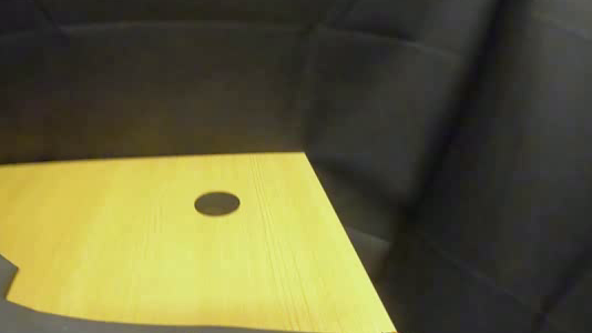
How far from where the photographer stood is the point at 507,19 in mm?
363

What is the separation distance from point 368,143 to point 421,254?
222 millimetres

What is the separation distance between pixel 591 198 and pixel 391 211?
0.323m

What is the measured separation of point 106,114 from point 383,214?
460 millimetres

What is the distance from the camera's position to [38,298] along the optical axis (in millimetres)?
223

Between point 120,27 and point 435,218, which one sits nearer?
point 120,27

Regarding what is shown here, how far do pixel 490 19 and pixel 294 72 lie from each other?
279mm

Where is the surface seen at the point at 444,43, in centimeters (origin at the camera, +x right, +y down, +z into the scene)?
(19.8, -18.8, 42.4)

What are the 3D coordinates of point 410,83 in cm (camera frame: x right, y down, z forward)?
(15.8, -13.1, 46.5)

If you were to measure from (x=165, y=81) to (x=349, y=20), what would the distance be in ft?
0.816

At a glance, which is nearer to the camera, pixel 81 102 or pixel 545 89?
pixel 545 89

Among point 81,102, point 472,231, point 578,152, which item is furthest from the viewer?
point 472,231

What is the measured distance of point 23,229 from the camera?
30.7cm

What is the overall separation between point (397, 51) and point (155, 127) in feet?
1.139

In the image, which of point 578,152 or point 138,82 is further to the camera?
point 138,82

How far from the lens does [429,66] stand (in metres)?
0.445

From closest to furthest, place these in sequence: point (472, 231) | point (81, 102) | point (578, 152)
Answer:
point (578, 152) < point (81, 102) < point (472, 231)

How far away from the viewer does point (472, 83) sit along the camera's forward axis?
0.429m

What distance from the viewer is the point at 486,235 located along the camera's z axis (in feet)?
1.475

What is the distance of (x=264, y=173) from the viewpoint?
0.467 m

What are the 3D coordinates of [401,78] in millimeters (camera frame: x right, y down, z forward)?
(144, -138, 460)

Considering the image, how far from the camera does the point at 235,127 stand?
50.0 cm

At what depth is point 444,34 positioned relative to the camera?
0.418 m
